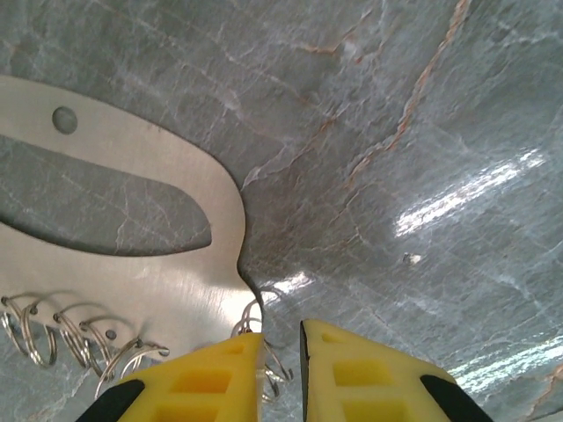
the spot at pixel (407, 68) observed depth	9.1 cm.
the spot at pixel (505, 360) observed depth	11.4 cm.
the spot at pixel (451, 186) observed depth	9.9 cm.
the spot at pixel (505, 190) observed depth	9.8 cm.
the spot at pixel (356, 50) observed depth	9.1 cm.
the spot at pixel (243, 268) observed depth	11.4 cm.
